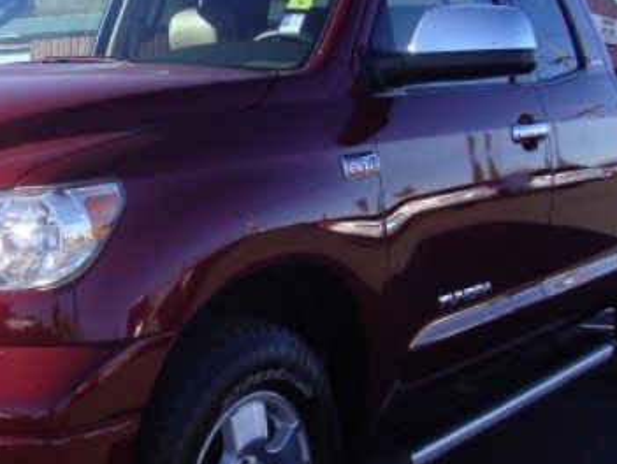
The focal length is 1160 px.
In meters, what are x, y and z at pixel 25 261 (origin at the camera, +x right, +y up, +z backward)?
(-0.59, -0.06, -2.36)

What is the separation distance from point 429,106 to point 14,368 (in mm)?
1750

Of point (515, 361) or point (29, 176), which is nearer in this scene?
point (29, 176)

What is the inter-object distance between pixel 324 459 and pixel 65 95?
3.91 feet

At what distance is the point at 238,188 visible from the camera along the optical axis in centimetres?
276

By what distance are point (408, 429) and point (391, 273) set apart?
656 mm

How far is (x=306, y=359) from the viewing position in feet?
9.76

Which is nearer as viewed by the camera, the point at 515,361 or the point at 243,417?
the point at 243,417

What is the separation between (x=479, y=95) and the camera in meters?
3.89

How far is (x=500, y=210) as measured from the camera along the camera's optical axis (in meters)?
3.92

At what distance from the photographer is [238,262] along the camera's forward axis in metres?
2.72

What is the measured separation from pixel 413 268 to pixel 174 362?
1.05 metres

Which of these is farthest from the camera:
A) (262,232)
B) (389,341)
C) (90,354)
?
(389,341)

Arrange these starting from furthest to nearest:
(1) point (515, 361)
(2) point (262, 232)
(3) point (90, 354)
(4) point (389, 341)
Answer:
(1) point (515, 361), (4) point (389, 341), (2) point (262, 232), (3) point (90, 354)

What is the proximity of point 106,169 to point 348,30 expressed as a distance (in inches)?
45.9

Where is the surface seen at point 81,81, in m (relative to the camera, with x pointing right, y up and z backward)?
(-0.58, 0.39, -2.94)

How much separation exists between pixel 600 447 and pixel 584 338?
1.58ft

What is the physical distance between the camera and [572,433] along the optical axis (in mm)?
5195

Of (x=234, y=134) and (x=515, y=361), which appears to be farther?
(x=515, y=361)

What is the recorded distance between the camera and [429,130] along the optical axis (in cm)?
357

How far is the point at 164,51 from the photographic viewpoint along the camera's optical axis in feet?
11.8

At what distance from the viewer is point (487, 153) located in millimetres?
3858

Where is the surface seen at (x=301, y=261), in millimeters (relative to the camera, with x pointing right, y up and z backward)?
(-20, -74, -2973)
